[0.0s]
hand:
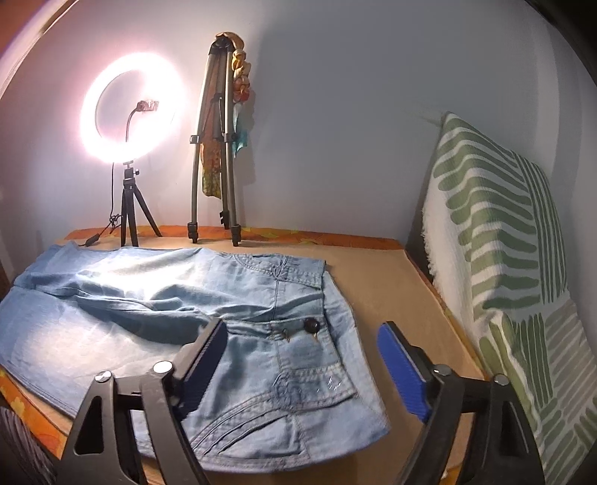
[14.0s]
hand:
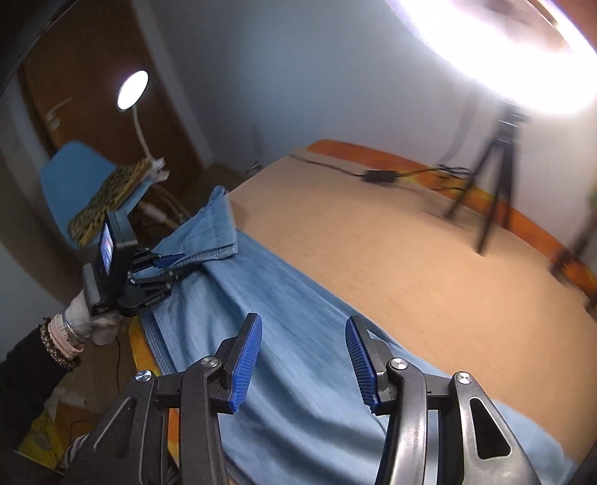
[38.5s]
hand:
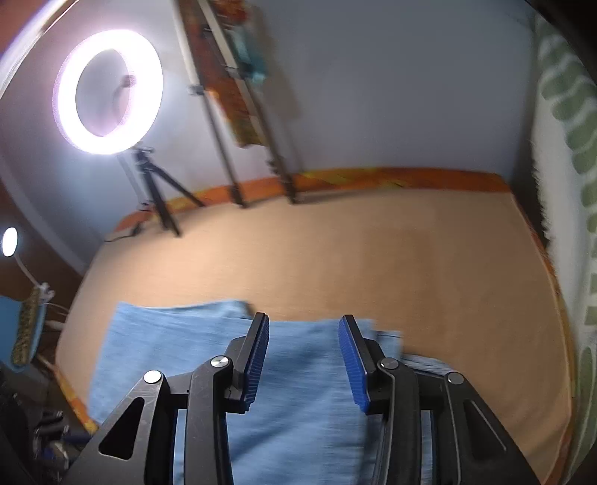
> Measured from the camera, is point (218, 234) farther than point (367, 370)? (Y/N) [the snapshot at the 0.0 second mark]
Y
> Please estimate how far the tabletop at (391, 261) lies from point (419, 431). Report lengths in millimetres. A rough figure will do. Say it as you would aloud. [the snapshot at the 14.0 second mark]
two hundred sixty millimetres
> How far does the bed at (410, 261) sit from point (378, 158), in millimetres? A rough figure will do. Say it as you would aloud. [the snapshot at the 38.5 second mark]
two hundred twenty-five millimetres
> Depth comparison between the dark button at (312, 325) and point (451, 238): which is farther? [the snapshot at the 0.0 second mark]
point (451, 238)
